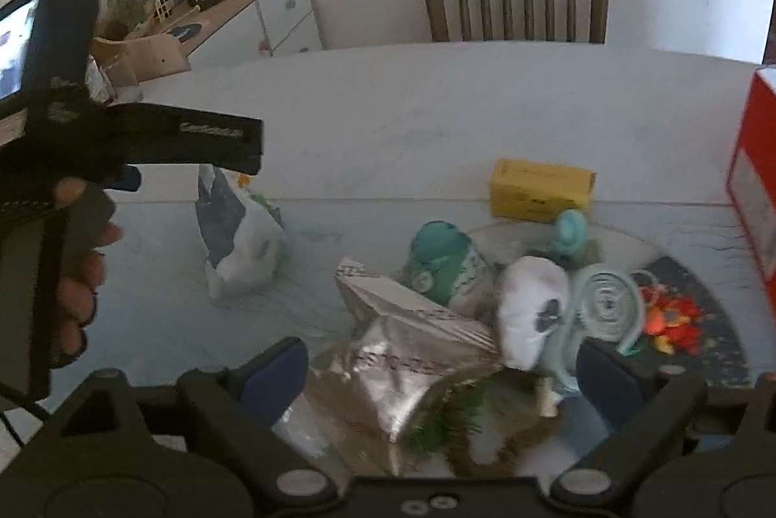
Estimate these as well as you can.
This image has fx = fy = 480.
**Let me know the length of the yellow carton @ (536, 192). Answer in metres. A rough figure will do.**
0.07 m

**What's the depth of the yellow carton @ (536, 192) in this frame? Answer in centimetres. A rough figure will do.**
33 cm

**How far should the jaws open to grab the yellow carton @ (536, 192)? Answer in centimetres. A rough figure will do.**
4 cm

